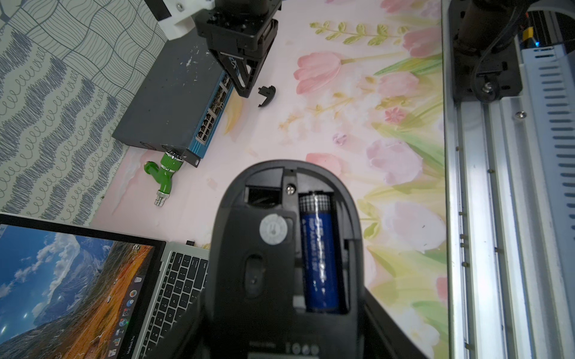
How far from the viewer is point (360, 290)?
67mm

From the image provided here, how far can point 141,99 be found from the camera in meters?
0.532

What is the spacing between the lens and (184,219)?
0.390m

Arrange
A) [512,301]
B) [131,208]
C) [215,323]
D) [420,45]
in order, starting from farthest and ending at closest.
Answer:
[131,208] → [420,45] → [512,301] → [215,323]

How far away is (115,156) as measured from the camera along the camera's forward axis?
55.1cm

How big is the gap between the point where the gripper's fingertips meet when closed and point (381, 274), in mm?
205

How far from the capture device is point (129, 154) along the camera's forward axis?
0.537 meters

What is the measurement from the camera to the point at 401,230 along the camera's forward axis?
10.16 inches

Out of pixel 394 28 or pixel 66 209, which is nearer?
pixel 394 28

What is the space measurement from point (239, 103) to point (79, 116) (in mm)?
387

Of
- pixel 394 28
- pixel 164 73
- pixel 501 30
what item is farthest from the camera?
pixel 164 73

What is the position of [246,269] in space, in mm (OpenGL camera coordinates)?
(-13, -30, -69)

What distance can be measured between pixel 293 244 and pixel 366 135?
0.296 meters

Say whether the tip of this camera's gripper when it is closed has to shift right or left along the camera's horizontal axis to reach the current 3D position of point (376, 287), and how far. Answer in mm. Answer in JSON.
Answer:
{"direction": "right", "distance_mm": 114}

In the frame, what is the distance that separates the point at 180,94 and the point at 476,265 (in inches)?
23.20

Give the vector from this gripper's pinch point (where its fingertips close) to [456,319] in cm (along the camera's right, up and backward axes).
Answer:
(18.2, -9.2, -11.6)

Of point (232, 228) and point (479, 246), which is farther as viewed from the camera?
point (479, 246)

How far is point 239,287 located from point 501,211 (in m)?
0.310

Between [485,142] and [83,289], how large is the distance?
578 millimetres

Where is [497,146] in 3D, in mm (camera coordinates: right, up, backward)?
(270, 33, -254)

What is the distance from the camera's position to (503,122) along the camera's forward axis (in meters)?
0.259

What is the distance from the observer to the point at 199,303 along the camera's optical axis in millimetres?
77

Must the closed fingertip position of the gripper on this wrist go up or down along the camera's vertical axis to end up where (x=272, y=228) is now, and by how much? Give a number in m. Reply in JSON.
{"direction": "up", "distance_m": 0.033}

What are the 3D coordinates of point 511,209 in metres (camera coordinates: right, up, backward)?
(0.257, -0.037, -0.227)

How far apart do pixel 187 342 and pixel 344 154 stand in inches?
11.83

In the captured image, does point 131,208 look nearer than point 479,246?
No

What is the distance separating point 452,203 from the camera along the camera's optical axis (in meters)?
0.250
